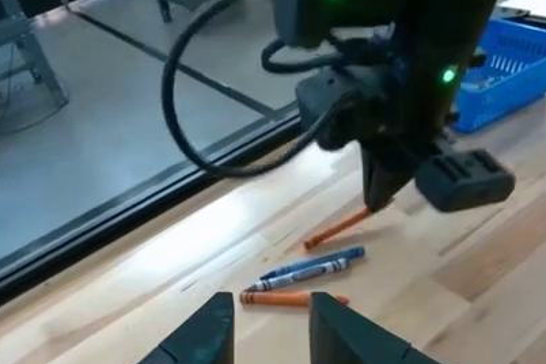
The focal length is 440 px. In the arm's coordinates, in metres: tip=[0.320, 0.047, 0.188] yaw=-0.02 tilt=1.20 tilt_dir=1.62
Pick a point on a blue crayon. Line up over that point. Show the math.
Blue crayon: at (307, 273)
Spot straight below the gripper: below the image
Offset right in the image ≈ 0.019 m
Offset up in the image ≈ 0.187 m
Image right, in the arm's axes = (cos(yaw), sin(yaw)) = (cos(-0.02), sin(-0.02)) = (1.000, -0.020)
Image up, in the arm's axes = (-sin(yaw), cos(yaw)) = (0.020, 1.000)
Move = offset right × image right + offset up × image up = 0.019 × (1.000, -0.020) + 0.187 × (0.020, 1.000) = (0.023, 0.187) m
Goal = tip + move = (0.320, 0.047) + (0.023, 0.187) = (0.343, 0.234) m
Distance to move = √(0.023² + 0.187²) = 0.188 m
Lined up before the move (within 0.02 m)? 0.188 ≥ 0.02, so no
